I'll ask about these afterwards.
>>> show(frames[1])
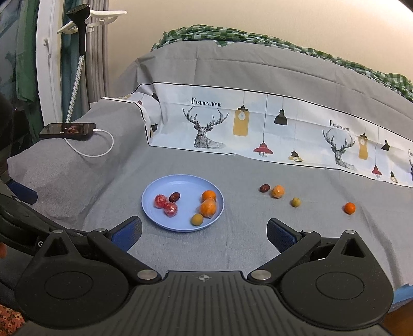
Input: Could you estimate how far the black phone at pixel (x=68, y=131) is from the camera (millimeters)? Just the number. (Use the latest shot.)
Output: 401
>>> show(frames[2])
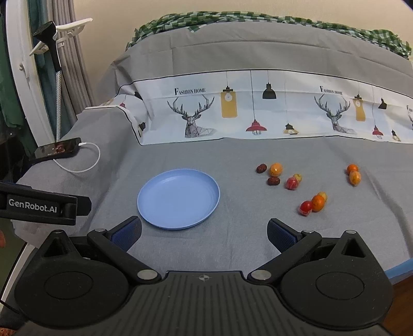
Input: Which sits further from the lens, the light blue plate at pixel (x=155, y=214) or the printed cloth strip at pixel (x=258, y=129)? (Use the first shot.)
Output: printed cloth strip
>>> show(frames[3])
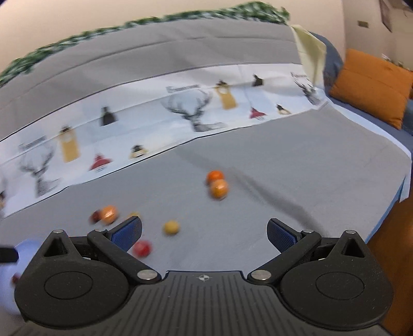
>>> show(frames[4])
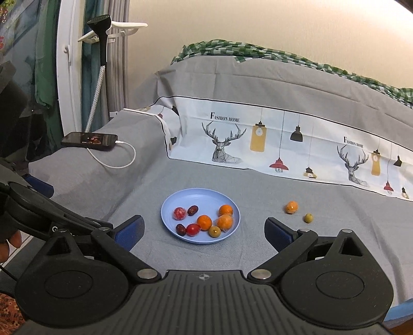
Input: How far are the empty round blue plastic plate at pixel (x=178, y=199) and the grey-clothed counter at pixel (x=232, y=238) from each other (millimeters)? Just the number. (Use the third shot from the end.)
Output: 169
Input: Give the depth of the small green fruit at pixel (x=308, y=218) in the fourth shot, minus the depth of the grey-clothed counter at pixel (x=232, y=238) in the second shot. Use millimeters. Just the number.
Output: 112
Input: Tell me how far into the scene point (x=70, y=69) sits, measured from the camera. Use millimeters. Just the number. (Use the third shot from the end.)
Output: 726
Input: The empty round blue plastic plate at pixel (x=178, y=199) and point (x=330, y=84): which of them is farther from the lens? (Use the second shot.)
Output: point (x=330, y=84)
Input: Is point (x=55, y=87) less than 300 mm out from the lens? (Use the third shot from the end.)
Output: No
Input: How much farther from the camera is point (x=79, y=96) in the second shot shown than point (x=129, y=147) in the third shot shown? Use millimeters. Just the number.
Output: 252
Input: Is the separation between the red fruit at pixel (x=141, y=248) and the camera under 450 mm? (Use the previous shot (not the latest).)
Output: Yes
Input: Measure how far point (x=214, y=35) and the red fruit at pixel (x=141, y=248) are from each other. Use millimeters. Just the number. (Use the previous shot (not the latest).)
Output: 782
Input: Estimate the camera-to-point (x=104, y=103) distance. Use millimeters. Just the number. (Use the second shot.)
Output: 750
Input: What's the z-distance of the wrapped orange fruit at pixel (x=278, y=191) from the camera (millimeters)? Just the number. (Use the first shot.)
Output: 514
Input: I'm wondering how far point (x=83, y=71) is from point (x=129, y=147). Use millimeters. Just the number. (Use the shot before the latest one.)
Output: 337
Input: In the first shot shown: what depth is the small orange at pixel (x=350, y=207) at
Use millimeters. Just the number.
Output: 458
